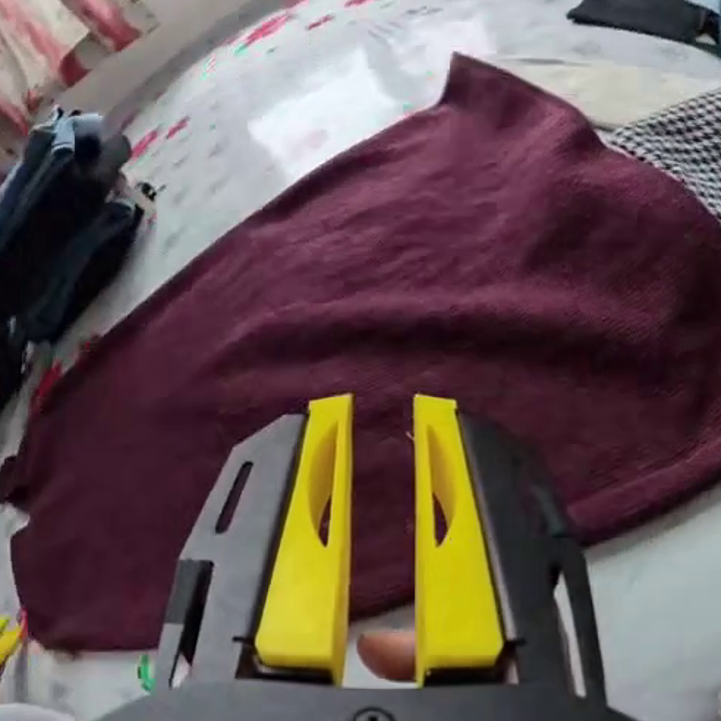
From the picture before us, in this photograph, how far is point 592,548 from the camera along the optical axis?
21.6cm

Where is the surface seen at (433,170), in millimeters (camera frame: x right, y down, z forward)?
(76, -203, 413)

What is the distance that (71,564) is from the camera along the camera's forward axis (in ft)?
1.314

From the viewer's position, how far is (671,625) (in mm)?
171

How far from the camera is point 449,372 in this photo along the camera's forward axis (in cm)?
30.7

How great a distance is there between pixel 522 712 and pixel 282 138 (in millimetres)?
730

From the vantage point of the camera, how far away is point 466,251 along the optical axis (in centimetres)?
34.7

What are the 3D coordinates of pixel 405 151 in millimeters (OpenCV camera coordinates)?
(51, -243, 448)

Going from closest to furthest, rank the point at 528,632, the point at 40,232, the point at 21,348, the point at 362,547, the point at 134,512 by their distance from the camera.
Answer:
the point at 528,632
the point at 362,547
the point at 134,512
the point at 40,232
the point at 21,348

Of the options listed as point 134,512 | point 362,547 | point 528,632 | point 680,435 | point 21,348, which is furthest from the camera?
point 21,348

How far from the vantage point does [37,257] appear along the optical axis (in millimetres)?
586

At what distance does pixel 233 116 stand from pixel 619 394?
885 mm

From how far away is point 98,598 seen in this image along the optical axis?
13.83 inches

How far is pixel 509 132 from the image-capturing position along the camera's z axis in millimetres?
380

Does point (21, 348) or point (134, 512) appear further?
point (21, 348)

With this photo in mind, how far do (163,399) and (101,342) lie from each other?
0.714ft

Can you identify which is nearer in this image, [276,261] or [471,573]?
[471,573]

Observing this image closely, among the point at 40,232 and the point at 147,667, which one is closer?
the point at 147,667

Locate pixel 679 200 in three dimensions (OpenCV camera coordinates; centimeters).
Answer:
(23.8, -12.8, 24.5)

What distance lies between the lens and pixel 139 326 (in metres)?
0.534

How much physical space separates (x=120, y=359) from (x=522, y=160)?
55.2 cm

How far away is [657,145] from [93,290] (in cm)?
86.8

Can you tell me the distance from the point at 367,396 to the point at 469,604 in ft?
0.868
